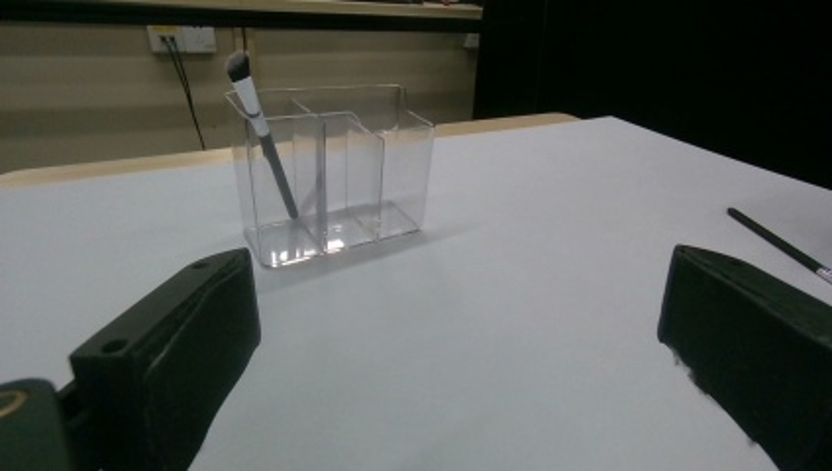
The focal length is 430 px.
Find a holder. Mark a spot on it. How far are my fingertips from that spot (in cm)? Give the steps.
Where the fingertips would meet: pixel (453, 263), depth ≈ 11.4 cm
Holder: pixel (354, 142), depth ≈ 26.6 cm
Forward = object depth - fingertip depth = 26.6 - 11.4 = 15.2 cm
Right of the fingertips ≈ -4.9 cm
Down from the fingertips ≈ -6.6 cm
Distance = √(forward² + right² + down²) = √(15.2² + (-4.9)² + (-6.6)²) = 17.3 cm
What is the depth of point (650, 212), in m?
0.410
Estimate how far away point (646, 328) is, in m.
0.266
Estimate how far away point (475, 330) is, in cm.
25.1
